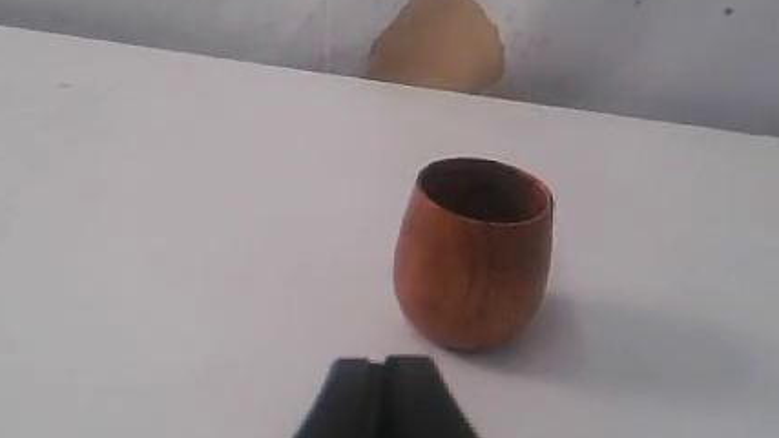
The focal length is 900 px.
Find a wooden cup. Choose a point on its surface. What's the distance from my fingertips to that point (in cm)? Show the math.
Where the fingertips would meet: at (381, 407), depth ≈ 12.0 cm
Wooden cup: at (473, 252), depth ≈ 40.0 cm
Forward = object depth - fingertip depth = 40.0 - 12.0 = 28.0 cm
Right of the fingertips ≈ 4.5 cm
Down from the fingertips ≈ 0.6 cm
Straight-line distance = √(forward² + right² + down²) = √(28.0² + 4.5² + 0.6²) = 28.4 cm
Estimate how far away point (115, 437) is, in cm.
37.0
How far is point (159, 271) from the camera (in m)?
0.477
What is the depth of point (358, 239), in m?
0.527
